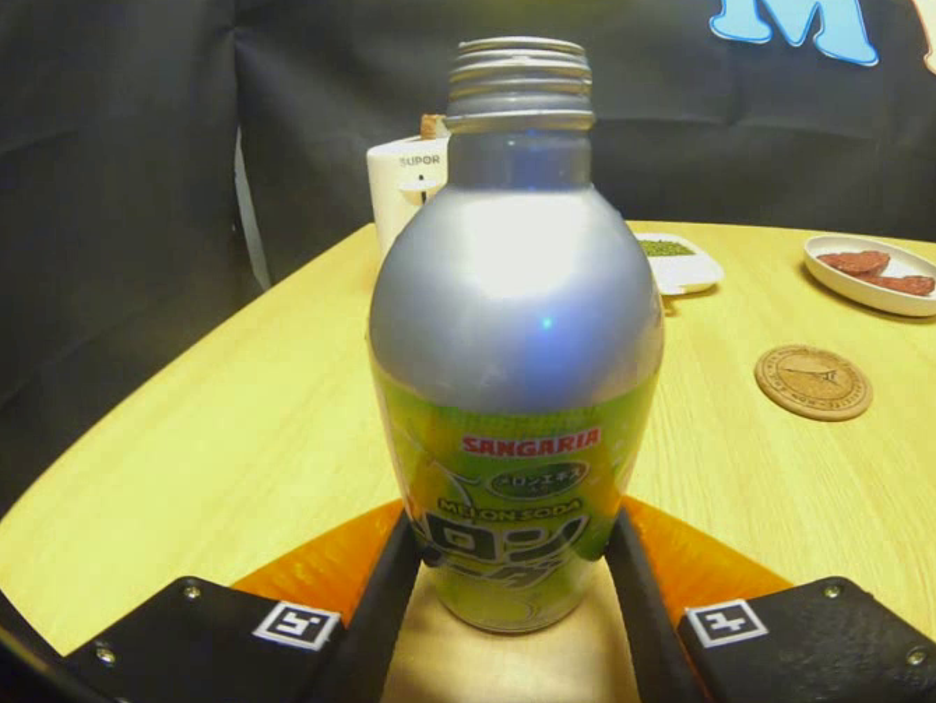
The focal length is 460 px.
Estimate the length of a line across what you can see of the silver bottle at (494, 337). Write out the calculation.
Actual size ≈ 5.7 cm
Edges: (372, 354), (664, 315)
Apparent size = √((664 - 372)² + (354 - 315)²) = 295 px
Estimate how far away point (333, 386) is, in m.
0.31
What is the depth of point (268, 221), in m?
0.80
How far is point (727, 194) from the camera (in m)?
0.68
